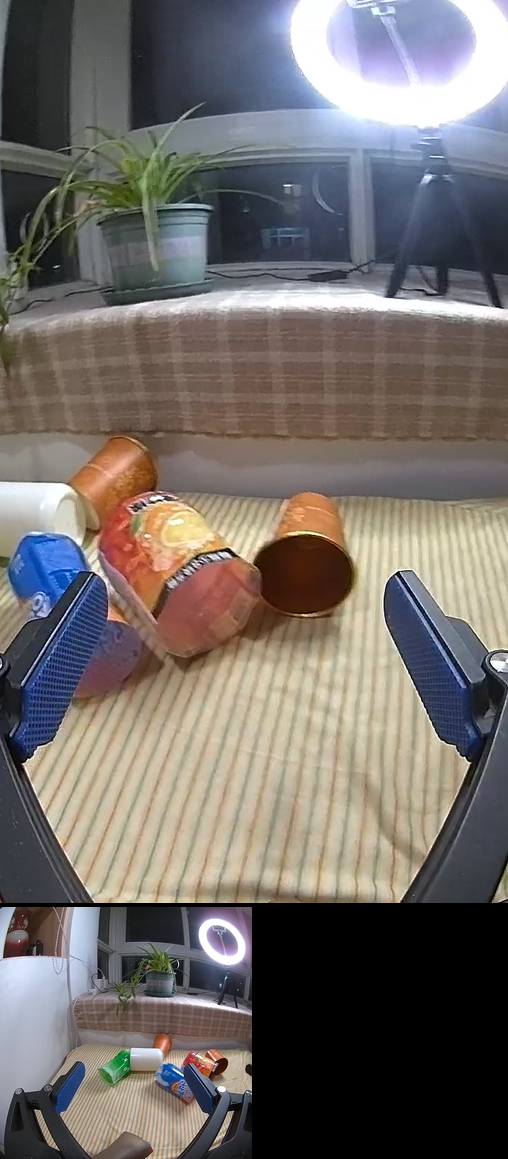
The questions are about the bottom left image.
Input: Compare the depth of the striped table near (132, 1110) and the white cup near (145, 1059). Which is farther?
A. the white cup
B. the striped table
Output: A
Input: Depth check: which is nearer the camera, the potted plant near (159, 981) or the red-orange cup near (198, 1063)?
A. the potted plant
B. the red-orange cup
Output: B
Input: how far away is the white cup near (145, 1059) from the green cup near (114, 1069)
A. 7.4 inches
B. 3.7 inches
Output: B
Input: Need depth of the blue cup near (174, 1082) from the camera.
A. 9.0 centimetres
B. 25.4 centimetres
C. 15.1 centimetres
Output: B
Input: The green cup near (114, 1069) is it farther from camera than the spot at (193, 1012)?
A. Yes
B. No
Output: B
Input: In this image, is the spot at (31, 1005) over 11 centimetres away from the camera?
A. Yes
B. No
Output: A
